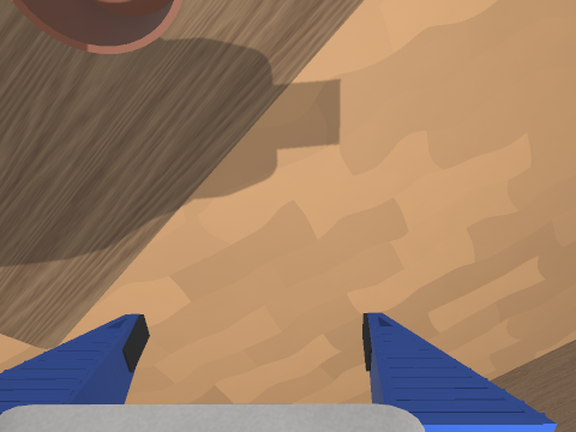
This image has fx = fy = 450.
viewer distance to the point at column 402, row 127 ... 32.7 cm
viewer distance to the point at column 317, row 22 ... 28.0 cm
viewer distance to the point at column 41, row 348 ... 37.8 cm
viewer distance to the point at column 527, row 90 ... 32.7 cm
